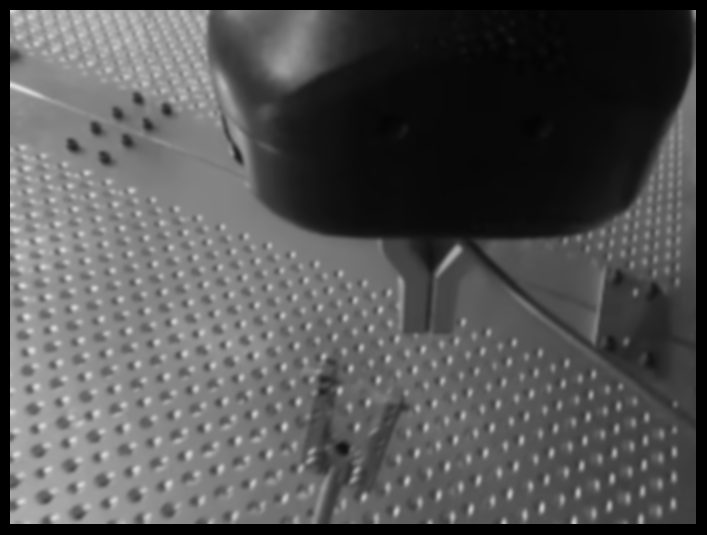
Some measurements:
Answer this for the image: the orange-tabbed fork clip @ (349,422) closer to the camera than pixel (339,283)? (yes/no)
Yes
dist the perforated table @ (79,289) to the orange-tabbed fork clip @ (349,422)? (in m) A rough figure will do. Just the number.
0.20
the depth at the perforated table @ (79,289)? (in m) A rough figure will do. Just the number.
0.45
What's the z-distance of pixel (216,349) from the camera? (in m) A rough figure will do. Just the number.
0.43
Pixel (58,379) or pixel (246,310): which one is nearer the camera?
pixel (58,379)
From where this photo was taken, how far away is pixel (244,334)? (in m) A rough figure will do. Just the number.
0.44
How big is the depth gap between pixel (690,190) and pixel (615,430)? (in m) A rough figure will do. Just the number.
0.23
